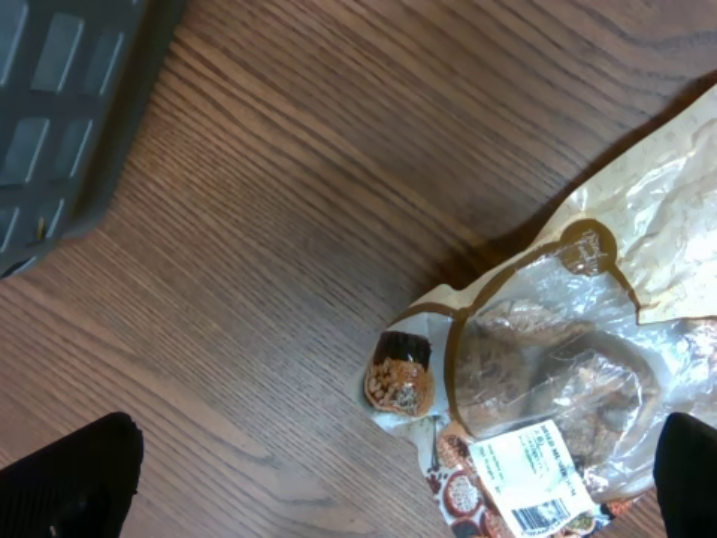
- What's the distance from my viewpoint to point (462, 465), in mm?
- Depth: 215 mm.
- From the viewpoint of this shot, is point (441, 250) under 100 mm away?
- no
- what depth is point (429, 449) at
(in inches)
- 8.4 in, roughly.
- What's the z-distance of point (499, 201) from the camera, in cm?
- 20.9 cm from the camera.
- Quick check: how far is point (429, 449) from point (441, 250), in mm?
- I'd say 89 mm.
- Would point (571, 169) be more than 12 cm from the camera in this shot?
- yes
